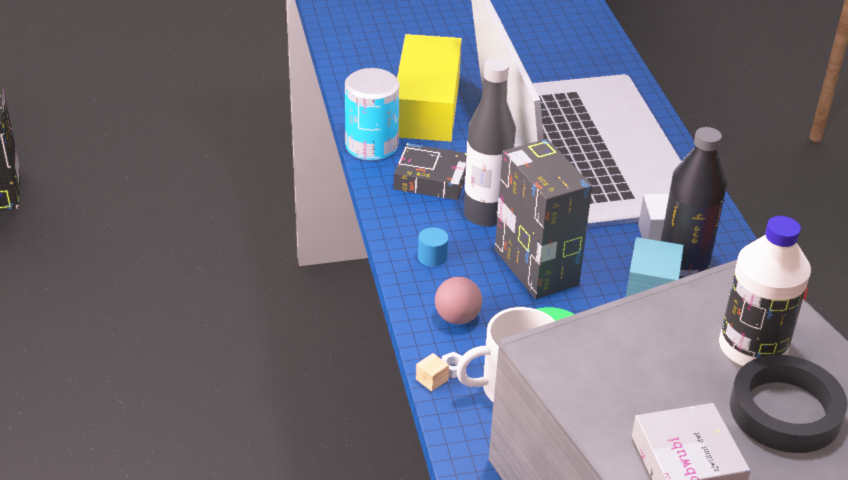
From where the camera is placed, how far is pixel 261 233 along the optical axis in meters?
2.727

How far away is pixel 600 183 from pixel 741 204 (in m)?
1.125

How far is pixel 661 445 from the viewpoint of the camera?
1.191m

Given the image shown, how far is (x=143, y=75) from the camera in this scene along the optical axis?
10.406 ft

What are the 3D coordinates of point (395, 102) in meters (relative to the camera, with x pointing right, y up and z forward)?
(-0.039, 0.187, 1.811)

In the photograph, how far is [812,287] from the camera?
2643 millimetres

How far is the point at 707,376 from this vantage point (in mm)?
1301

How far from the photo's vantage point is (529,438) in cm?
132.4

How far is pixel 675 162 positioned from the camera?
1851 mm

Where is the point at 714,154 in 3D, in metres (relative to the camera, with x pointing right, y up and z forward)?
(0.343, 0.101, 1.569)

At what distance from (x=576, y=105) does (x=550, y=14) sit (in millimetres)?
286

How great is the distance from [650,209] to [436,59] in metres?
0.424

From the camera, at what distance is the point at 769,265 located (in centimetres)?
124.3

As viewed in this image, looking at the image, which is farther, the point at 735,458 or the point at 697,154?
the point at 697,154

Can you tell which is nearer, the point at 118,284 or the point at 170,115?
the point at 118,284

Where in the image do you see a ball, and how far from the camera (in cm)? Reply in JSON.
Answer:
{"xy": [458, 300], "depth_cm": 156.6}

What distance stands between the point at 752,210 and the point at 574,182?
136.7 cm

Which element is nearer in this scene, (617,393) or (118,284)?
(617,393)
